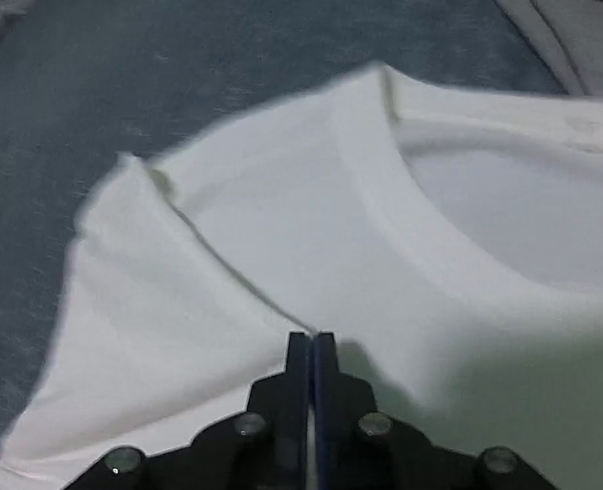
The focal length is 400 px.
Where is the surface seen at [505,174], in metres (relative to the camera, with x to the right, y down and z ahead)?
(0.073, -0.025, 0.130)

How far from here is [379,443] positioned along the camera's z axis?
0.230 ft

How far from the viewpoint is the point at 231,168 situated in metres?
0.15

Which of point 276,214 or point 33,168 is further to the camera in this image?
point 33,168

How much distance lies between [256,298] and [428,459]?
0.261 feet

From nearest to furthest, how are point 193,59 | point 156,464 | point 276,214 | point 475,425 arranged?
point 156,464 → point 475,425 → point 276,214 → point 193,59

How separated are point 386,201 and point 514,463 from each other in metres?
0.09

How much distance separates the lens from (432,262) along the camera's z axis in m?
0.12

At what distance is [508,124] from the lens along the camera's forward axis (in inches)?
5.29

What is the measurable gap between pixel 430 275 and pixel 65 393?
144 millimetres

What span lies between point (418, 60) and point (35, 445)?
0.799ft

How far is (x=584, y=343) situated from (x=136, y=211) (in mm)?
170

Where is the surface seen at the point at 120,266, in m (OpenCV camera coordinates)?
(-0.072, 0.009, 0.149)

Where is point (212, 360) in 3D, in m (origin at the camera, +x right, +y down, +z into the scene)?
(-0.029, 0.037, 0.124)

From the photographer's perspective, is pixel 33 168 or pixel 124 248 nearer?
pixel 124 248

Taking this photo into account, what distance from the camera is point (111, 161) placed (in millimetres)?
198

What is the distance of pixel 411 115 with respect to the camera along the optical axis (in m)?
0.14

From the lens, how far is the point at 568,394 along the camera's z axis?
9.6 cm

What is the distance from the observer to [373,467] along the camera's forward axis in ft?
0.22

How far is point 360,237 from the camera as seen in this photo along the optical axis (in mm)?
130

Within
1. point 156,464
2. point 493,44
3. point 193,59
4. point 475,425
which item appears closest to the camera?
point 156,464

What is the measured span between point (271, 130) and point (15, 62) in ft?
1.31
